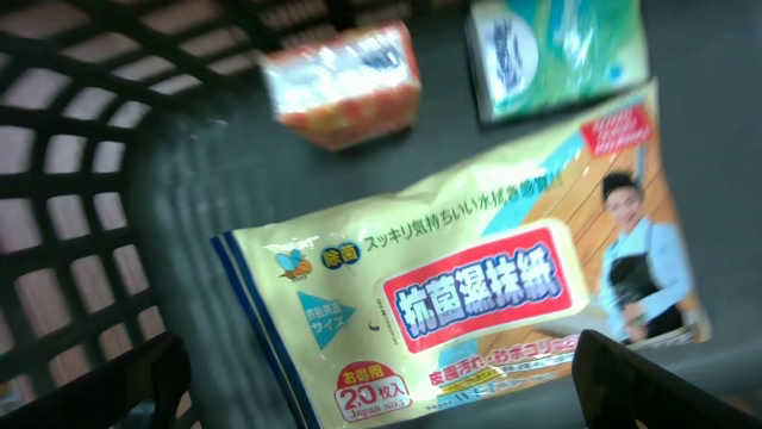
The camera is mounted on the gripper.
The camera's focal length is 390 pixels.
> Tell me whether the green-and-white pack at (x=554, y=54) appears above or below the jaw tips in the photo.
The green-and-white pack at (x=554, y=54) appears above the jaw tips in the photo.
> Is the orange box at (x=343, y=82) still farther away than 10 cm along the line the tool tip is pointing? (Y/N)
N
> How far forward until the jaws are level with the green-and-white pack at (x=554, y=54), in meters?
About 0.129 m along the axis.
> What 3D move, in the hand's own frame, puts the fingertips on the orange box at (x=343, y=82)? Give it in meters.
In the gripper's frame, the offset from the fingertips to the orange box at (x=343, y=82) is 0.013 m left, 0.054 m up and 0.076 m forward.
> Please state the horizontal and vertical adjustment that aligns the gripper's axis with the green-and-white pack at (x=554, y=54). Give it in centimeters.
The gripper should go 8.3 cm right and 6.1 cm up.
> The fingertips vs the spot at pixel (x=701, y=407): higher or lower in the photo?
The fingertips are higher in the photo.
